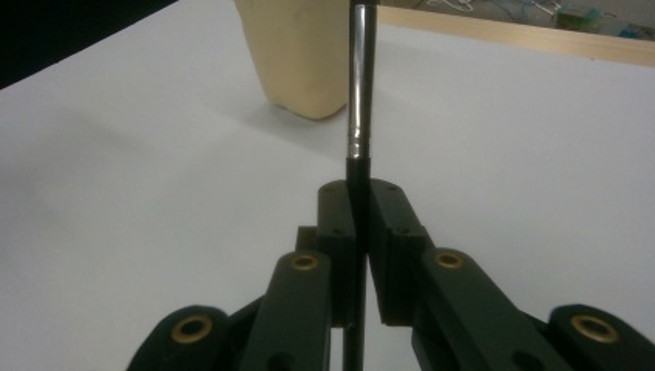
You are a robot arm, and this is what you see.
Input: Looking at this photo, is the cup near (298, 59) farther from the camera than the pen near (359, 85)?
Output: yes
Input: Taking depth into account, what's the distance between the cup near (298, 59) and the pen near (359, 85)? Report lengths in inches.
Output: 7.4 inches
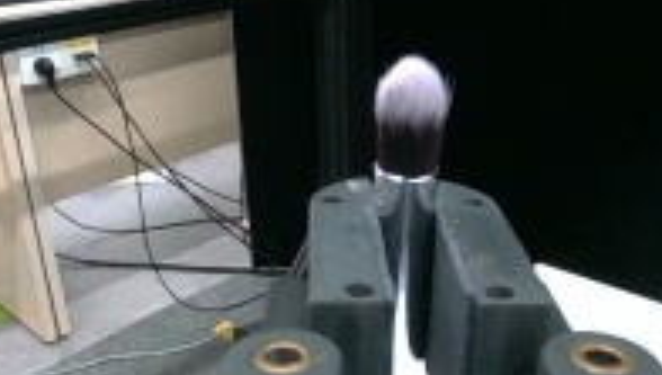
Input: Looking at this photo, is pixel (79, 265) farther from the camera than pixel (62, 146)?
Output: yes
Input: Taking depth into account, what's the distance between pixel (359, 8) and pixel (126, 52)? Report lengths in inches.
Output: 22.2 inches
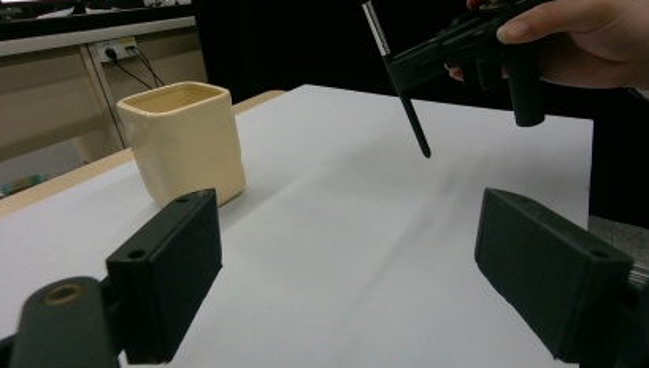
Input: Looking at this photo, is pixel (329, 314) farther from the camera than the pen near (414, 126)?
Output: no
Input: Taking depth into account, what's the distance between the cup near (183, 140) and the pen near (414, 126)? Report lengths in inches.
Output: 7.8 inches
